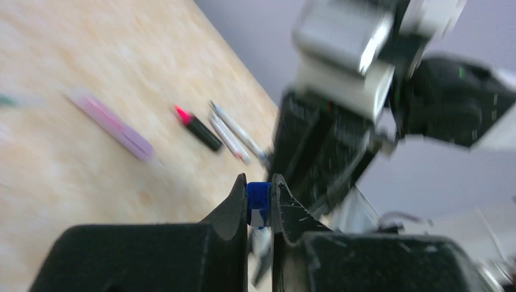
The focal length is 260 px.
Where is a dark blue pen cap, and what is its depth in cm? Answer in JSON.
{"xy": [258, 196], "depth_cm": 12.2}
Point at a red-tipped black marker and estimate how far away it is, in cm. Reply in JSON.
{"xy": [197, 128], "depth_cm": 41.6}
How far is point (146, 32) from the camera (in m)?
0.47
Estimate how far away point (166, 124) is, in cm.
39.4
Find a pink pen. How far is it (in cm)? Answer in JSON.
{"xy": [112, 125], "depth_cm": 32.0}
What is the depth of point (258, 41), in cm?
68.6
